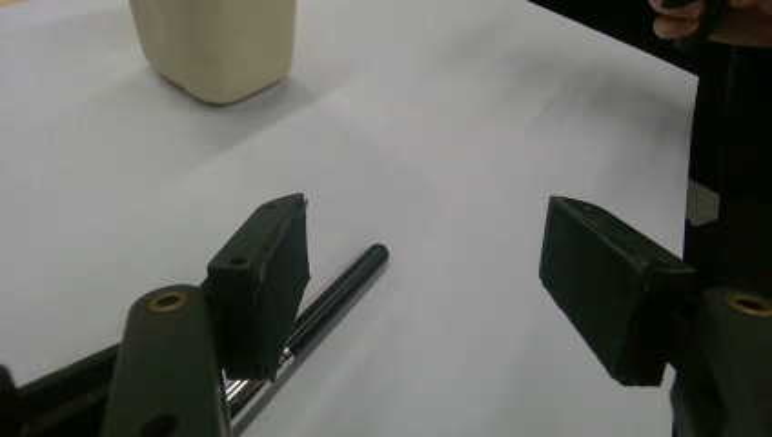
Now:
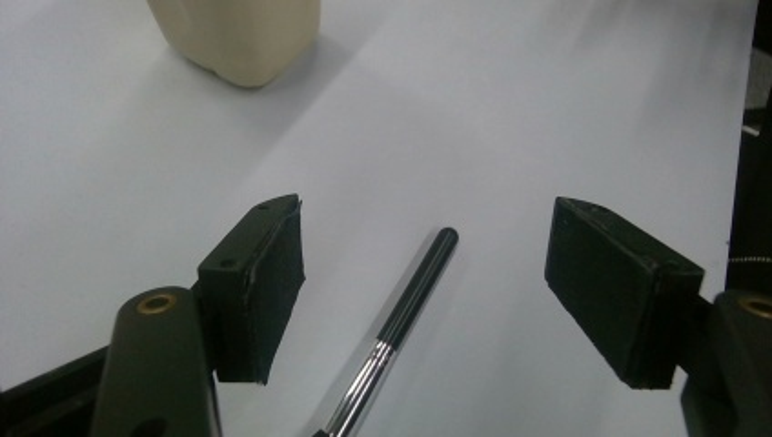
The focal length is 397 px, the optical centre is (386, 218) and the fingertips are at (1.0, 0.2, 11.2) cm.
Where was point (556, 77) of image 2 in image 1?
[513, 140]
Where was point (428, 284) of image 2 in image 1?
[345, 296]
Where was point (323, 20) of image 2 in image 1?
[294, 66]
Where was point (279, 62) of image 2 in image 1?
[244, 84]
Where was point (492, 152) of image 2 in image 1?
[437, 189]
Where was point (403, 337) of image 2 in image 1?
[305, 345]
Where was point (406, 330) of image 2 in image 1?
[310, 339]
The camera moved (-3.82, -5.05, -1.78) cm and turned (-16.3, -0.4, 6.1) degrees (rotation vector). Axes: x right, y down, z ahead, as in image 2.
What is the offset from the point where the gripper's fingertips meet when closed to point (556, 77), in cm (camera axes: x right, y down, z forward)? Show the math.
In image 1: (513, 140)
Lens distortion: small
Corrected for the turn = (513, 140) rotated by (16.3, 0.4, -6.1) degrees = (514, -4)
Shift in y = -4 - 77 = -81 px
Pixels from centre = -4 - 218 = -222 px
Depth = (focal length · move down - pixels from centre · move ahead) / shift = (397 · (-5.05) - (-222) · (-1.78)) / (-81) = (-2004.85 - 395.16) / (-81) = -2400.01 / (-81) = 29.6 cm
Right of the camera ≈ 12.8 cm
Down from the camera ≈ -10.6 cm
Offset = (right, down, depth) - fingertips = (12.8, -10.6, 29.6) - (1.0, 0.2, 11.2) = (11.8, -10.8, 18.4) cm
Between the fingers? no
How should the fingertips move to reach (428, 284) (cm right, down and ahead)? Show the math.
In image 1: (345, 296)
Lens distortion: small
Corrected for the turn = (345, 296) rotated by (16.3, 0.4, -6.1) degrees = (351, 186)
Shift in y = 186 - 284 = -98 px
Pixels from centre = 186 - 218 = -32 px
Depth = (focal length · move down - pixels from centre · move ahead) / shift = (397 · (-5.05) - (-32) · (-1.78)) / (-98) = (-2004.85 - 56.96) / (-98) = -2061.81 / (-98) = 21.0 cm
Right of the camera = (x - centre x) · depth / focal length = (428 - 386) · 21.0 / 397 = 2.2 cm
Down from the camera = (y - centre y) · depth / focal length = (284 - 218) · 21.0 / 397 = 3.5 cm
Offset = (right, down, depth) - fingertips = (2.2, 3.5, 21.0) - (1.0, 0.2, 11.2) = (1.2, 3.3, 9.8) cm
Between the fingers? no
